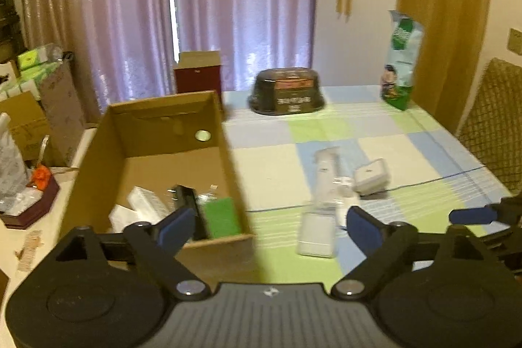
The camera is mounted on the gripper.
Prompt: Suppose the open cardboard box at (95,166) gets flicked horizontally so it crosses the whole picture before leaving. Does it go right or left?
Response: right

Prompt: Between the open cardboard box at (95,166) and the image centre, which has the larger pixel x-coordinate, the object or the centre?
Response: the centre

